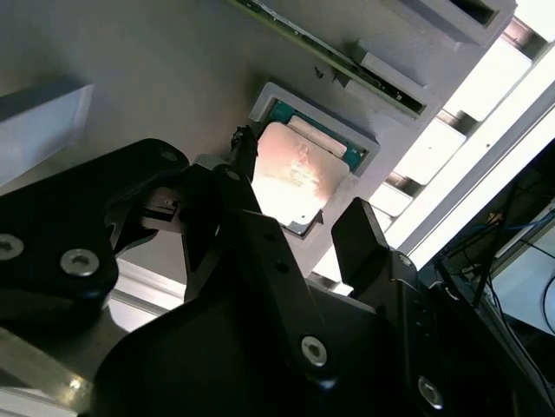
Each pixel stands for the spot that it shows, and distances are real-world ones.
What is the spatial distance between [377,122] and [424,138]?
0.029 meters

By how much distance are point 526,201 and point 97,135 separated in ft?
4.210

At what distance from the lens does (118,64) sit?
14.8 centimetres

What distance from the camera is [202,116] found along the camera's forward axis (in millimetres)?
159

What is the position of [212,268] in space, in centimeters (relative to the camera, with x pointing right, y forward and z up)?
(-1.8, 9.8, -1.8)

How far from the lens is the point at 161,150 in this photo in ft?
0.355

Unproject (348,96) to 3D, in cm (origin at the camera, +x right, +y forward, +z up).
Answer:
(3.2, 15.2, 4.8)

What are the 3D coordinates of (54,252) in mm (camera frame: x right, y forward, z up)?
(-42, 65, -9)

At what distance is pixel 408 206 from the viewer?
18.9 centimetres

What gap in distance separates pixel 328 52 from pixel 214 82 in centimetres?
5.2

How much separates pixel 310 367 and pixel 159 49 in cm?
13.8

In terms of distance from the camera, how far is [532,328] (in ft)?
4.429

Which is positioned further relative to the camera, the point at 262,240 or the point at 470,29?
the point at 470,29

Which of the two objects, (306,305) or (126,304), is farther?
(126,304)

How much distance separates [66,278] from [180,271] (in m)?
0.152

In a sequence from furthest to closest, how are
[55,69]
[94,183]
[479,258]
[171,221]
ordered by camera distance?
[479,258], [55,69], [171,221], [94,183]

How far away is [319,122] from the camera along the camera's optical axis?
146mm

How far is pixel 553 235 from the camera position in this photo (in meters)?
1.024

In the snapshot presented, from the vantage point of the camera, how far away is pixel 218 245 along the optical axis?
0.098 meters

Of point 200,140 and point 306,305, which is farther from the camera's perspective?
point 200,140

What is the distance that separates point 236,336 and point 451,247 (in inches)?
46.02

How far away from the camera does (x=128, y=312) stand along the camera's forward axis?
23.6 cm

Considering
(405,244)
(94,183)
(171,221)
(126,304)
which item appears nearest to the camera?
(94,183)
